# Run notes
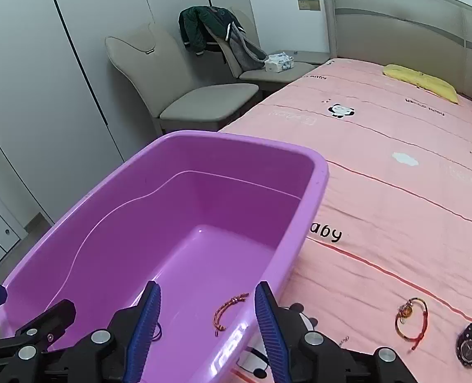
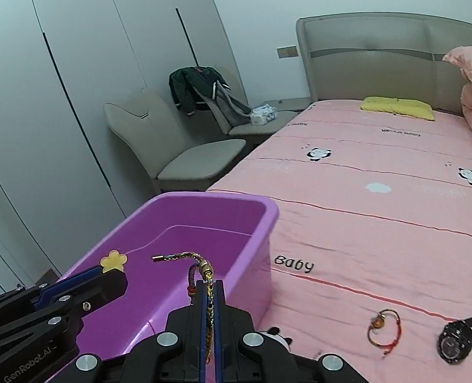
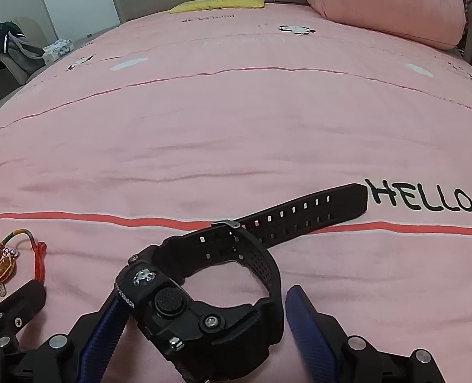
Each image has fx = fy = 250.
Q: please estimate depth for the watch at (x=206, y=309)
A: Seen from the camera, the watch at (x=206, y=309) lies at a depth of 6.6 cm.
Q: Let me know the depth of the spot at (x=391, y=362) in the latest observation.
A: The z-distance from the camera to the spot at (x=391, y=362) in the latest observation is 5.9 cm.
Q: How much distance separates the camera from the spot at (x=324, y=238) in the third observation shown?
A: Judging by eye, the spot at (x=324, y=238) in the third observation shown is 12.4 cm from the camera.
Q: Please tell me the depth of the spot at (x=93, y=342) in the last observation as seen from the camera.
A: The distance between the lens and the spot at (x=93, y=342) in the last observation is 6.2 cm.
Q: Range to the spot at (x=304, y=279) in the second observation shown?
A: The camera is separated from the spot at (x=304, y=279) in the second observation shown by 43.8 cm.
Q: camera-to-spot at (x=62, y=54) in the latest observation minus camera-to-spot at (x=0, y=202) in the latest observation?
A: The additional distance from the camera to the spot at (x=62, y=54) in the latest observation, beyond the spot at (x=0, y=202) in the latest observation, is 76.3 cm.
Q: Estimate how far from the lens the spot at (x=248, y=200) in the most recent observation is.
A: The spot at (x=248, y=200) in the most recent observation appears at a camera distance of 14.6 cm.
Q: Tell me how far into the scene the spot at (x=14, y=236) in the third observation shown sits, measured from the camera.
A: Along the camera's viewing axis, the spot at (x=14, y=236) in the third observation shown is 13.7 cm out.
